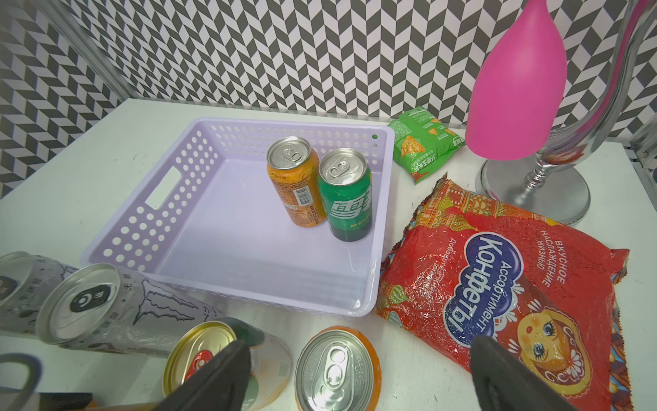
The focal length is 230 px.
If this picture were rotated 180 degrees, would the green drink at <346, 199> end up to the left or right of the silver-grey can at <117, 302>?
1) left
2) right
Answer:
1
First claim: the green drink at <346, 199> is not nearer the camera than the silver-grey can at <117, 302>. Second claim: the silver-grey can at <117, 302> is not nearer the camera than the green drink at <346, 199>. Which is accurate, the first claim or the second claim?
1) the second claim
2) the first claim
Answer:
2
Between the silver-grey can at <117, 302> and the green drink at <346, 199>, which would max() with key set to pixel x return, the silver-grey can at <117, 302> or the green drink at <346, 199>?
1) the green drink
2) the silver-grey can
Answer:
1
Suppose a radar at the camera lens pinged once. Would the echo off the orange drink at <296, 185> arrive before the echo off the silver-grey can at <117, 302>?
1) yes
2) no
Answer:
2
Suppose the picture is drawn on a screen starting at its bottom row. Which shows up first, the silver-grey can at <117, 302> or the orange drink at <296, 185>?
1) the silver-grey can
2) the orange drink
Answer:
1
